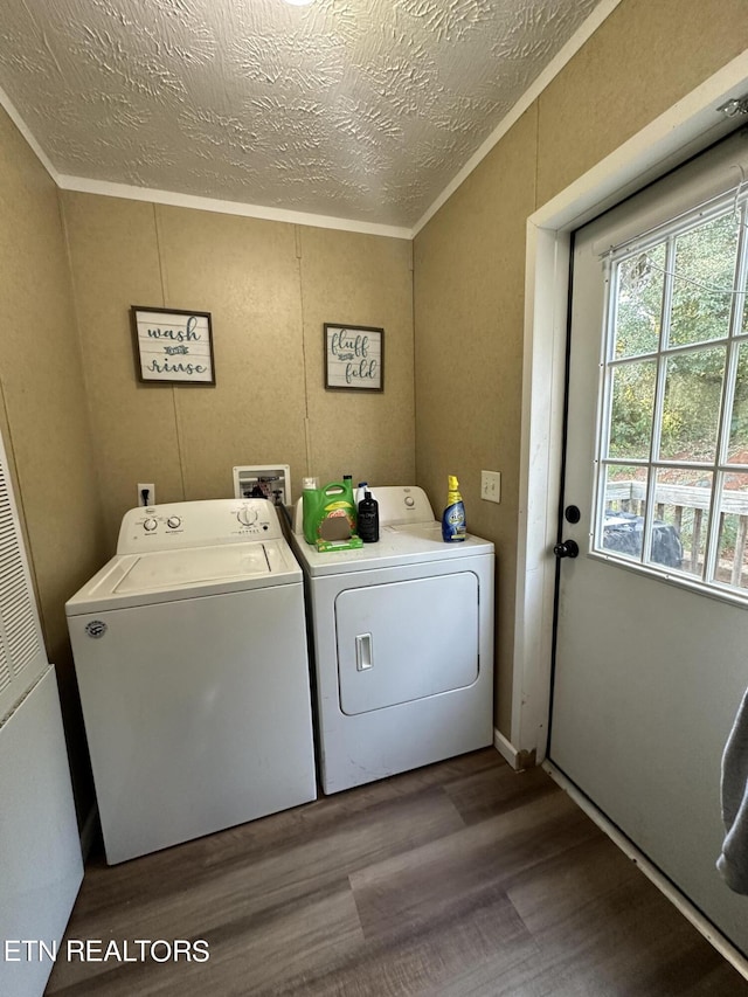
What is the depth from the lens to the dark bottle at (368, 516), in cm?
165.6
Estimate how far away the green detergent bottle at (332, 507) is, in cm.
164.1
